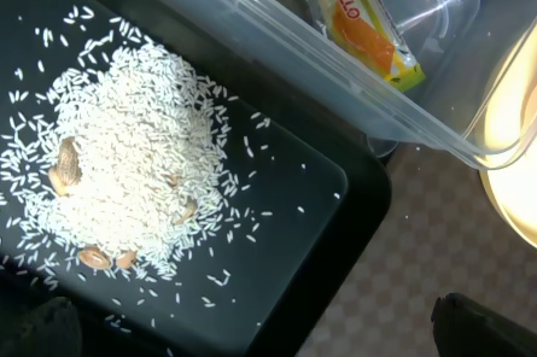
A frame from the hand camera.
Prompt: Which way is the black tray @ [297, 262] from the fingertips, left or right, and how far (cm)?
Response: right 3 cm

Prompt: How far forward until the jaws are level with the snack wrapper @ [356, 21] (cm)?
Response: 19 cm

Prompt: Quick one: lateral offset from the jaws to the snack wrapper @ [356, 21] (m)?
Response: right 0.06 m

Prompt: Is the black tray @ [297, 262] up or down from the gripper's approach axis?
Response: down

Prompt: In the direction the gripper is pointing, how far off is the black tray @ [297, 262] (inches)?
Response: 6 in

